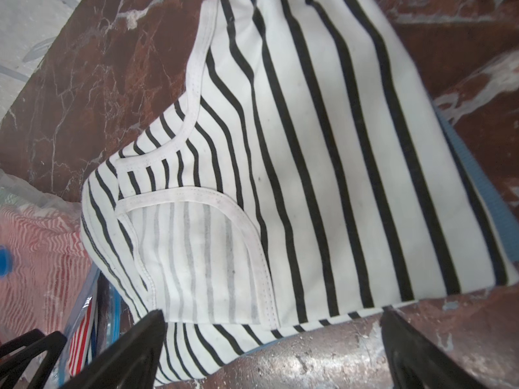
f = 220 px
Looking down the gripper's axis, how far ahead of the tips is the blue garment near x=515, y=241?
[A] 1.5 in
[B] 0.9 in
B
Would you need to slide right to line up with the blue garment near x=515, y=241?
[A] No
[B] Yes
B
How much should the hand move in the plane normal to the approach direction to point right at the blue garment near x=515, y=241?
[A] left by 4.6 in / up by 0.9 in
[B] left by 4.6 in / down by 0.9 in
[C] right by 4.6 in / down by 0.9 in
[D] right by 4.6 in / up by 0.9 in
D
